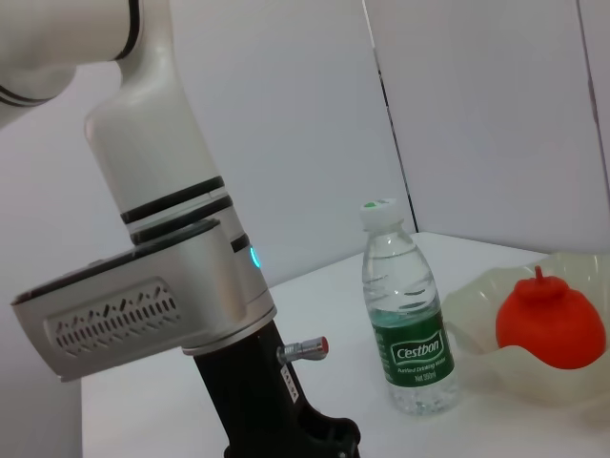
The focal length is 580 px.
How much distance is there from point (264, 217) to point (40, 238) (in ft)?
1.073

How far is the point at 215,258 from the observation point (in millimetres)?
290

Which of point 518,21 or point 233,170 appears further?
point 233,170

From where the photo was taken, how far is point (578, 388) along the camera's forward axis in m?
0.427

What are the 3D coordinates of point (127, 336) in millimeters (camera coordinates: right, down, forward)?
(-93, 54, 294)

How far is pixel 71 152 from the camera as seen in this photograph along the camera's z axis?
0.822 meters

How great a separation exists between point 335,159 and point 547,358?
0.560 m

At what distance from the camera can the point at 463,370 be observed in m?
0.526

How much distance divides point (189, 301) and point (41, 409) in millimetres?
684

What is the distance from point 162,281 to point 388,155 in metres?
0.762

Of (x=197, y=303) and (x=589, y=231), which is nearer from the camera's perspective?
(x=197, y=303)

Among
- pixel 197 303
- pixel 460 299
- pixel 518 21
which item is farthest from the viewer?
pixel 518 21

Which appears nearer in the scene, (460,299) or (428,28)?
(460,299)

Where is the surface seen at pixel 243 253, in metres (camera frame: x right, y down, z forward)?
(-0.037, 0.012, 0.312)

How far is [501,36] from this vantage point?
723mm

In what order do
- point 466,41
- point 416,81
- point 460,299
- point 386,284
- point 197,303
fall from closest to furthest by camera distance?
point 197,303
point 386,284
point 460,299
point 466,41
point 416,81

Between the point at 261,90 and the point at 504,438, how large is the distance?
64.7cm

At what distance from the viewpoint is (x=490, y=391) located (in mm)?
485

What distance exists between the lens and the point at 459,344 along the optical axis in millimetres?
475

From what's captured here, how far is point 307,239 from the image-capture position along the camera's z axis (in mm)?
964

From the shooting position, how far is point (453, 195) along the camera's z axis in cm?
91.3

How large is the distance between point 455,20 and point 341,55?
8.53 inches

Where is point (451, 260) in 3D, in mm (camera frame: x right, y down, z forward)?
(202, 44, 836)
